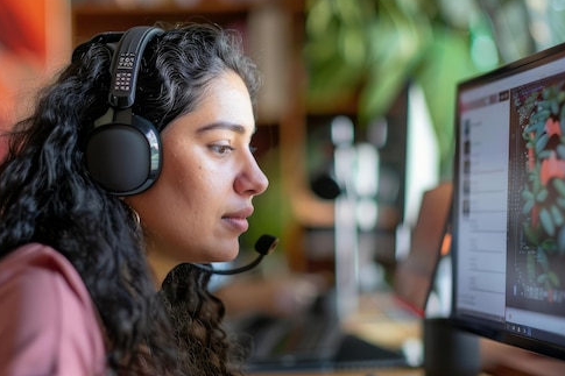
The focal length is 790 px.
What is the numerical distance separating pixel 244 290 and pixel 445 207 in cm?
111

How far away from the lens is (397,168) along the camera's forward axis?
5.69ft

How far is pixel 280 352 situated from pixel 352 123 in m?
1.32

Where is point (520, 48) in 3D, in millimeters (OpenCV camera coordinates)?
(555, -327, 1853)

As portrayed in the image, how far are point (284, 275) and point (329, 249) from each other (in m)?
0.30

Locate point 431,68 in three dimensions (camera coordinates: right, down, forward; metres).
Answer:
(0.42, -0.34, 2.21)

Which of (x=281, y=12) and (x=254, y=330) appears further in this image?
(x=281, y=12)

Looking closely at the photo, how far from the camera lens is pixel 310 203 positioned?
2649 mm

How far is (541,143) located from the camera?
0.86m

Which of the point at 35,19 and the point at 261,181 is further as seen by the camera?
the point at 35,19

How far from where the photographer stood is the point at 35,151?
83 centimetres

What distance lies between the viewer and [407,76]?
2.27 m

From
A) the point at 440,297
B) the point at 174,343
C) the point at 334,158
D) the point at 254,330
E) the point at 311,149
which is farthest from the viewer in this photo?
the point at 311,149

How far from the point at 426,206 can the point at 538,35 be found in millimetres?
574

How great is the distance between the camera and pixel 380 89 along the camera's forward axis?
2282mm

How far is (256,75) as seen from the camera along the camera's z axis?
105 cm

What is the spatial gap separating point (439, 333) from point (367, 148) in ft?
3.77

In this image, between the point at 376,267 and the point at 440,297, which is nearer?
the point at 440,297

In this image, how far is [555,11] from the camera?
192 cm

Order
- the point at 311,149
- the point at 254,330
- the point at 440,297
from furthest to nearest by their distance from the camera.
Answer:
1. the point at 311,149
2. the point at 254,330
3. the point at 440,297

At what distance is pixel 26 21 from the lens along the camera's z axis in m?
2.51

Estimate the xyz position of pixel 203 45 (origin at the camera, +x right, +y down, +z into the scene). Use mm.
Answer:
(-95, -170, 940)

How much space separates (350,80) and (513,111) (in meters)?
1.59
